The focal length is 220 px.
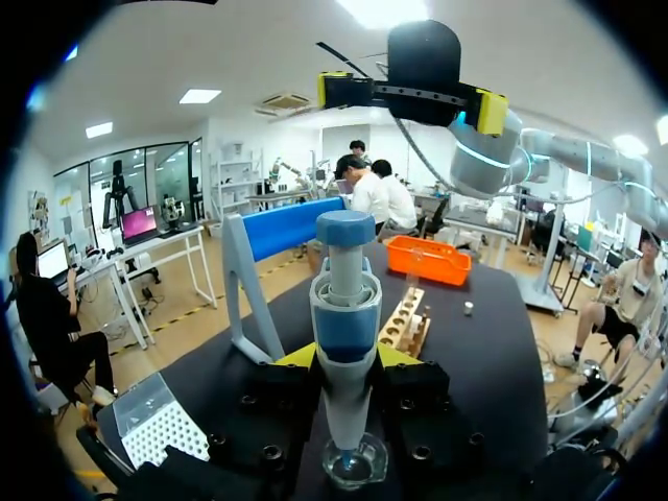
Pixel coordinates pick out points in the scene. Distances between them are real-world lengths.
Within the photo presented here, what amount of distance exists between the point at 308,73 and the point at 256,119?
256.8cm

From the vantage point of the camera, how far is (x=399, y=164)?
4.99 meters

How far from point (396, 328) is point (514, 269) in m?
3.42

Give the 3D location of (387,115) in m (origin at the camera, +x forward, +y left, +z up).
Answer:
(4.106, -0.953, 3.255)

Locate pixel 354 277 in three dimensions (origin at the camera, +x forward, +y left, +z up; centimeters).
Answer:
(8.0, -0.3, -0.6)

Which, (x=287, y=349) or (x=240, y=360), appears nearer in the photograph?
(x=240, y=360)

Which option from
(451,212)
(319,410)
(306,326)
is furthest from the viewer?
(451,212)

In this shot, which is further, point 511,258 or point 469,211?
point 511,258

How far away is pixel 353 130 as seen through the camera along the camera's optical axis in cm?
526.1

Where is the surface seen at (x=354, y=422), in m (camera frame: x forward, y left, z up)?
(0.112, -0.006, -0.101)

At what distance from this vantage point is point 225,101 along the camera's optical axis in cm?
279.8

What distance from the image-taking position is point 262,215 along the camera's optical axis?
306mm

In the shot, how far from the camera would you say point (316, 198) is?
3.02 meters

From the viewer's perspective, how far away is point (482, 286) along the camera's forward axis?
650 millimetres

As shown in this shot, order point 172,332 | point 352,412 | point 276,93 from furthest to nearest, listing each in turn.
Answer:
point 276,93
point 172,332
point 352,412

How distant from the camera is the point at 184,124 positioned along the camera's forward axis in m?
3.30

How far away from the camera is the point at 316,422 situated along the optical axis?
262 millimetres

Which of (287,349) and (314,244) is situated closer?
(287,349)

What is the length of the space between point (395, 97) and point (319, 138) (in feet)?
21.69

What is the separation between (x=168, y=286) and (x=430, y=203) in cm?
424.8

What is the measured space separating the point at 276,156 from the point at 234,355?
564.1 centimetres

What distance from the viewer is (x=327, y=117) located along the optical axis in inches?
173.86

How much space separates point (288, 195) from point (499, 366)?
339.7 centimetres
